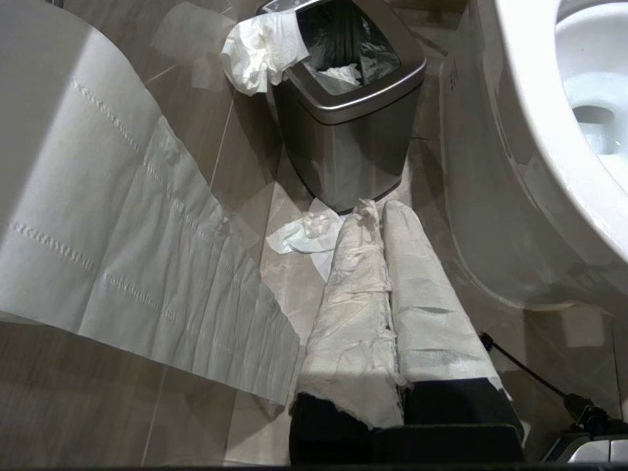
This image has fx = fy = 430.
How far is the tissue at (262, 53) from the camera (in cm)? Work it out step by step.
Physical size ≈ 10.6 cm
Endpoints: (223, 66), (303, 40)
Apparent size = √((303 - 223)² + (66 - 40)²) = 84 px
Distance = focal length · physical size / apparent size = 430 · 10.6 / 84 = 54.3 cm
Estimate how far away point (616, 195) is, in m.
0.34
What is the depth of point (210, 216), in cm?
26.8
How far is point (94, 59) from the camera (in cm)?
15.0
